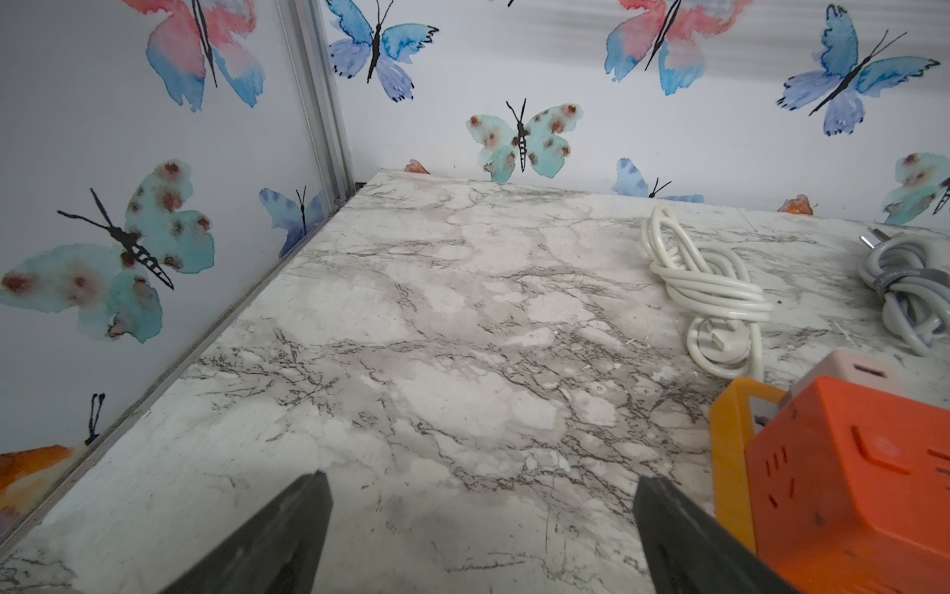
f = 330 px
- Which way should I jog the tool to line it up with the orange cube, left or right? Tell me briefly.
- Looks like right.
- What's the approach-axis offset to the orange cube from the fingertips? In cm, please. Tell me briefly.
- I'd say 1.7cm.
